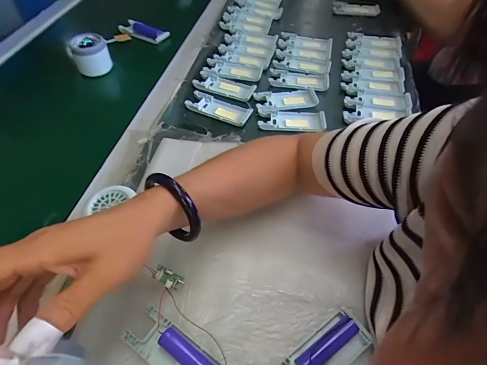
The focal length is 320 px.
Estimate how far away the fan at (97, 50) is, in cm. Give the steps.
Opposite edges: (81, 74), (158, 29)
Real size ≈ 16.8 cm
Size in pixels = √((158 - 81)² + (74 - 29)²) = 89 px
Distance from the camera = focal length × real size / size in pixels = 320 × 16.8 / 89 = 60.4 cm
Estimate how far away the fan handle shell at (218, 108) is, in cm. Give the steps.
Opposite edges: (186, 100), (247, 119)
Real size ≈ 10.4 cm
Size in pixels = √((247 - 186)² + (119 - 100)²) = 64 px
Distance from the camera = focal length × real size / size in pixels = 320 × 10.4 / 64 = 52.0 cm
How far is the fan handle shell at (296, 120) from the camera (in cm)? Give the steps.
Opposite edges: (257, 121), (325, 121)
Real size ≈ 10.8 cm
Size in pixels = 325 - 257 = 68 px
Distance from the camera = focal length × real size / size in pixels = 320 × 10.8 / 68 = 50.8 cm
